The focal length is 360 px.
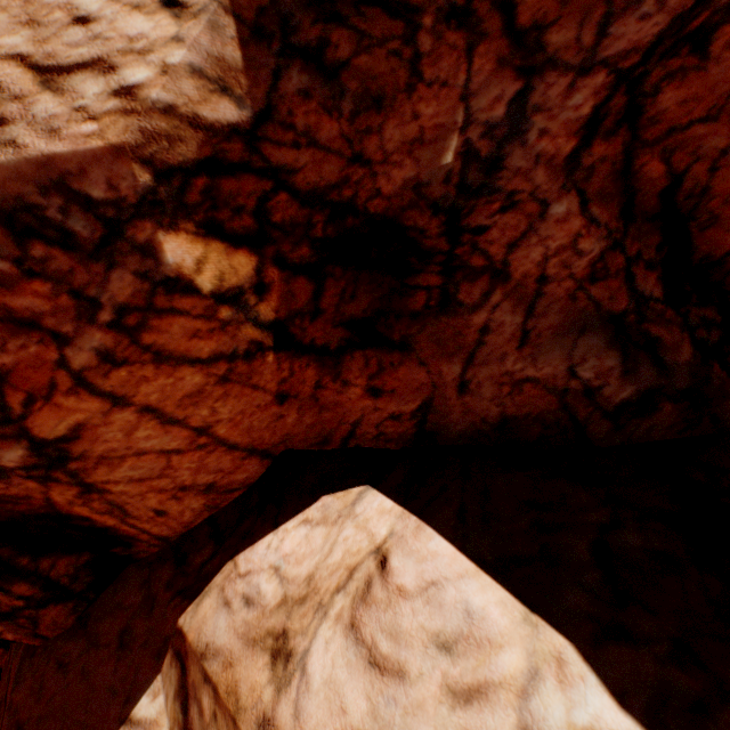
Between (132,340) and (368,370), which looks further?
(368,370)

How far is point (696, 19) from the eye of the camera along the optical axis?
3.69 m

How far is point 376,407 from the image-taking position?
189 inches

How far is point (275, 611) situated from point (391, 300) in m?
3.97

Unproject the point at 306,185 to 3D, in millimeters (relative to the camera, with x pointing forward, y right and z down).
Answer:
(4105, -661, -2021)

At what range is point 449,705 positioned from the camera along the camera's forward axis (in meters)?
2.62

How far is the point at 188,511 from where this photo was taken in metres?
4.88

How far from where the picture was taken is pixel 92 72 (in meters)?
3.43

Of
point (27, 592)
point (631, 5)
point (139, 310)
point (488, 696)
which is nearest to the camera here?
point (488, 696)

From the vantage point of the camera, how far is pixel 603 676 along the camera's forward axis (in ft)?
8.11

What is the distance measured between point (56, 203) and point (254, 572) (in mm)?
4199

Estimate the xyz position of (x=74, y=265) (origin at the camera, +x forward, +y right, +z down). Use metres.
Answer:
(3.40, -2.70, -0.93)

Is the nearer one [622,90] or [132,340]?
[132,340]

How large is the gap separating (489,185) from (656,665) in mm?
4482

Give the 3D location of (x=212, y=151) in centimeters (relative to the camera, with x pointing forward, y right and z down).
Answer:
(362, -151, -212)

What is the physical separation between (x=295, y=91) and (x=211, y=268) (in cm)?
213

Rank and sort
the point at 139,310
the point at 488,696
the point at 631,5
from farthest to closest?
the point at 631,5, the point at 139,310, the point at 488,696

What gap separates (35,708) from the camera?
465cm

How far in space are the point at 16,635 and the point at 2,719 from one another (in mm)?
1247

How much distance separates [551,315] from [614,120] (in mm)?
2128

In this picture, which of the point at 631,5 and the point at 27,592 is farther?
the point at 27,592

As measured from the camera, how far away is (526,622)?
279 centimetres

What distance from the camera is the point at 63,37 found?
11.7 ft
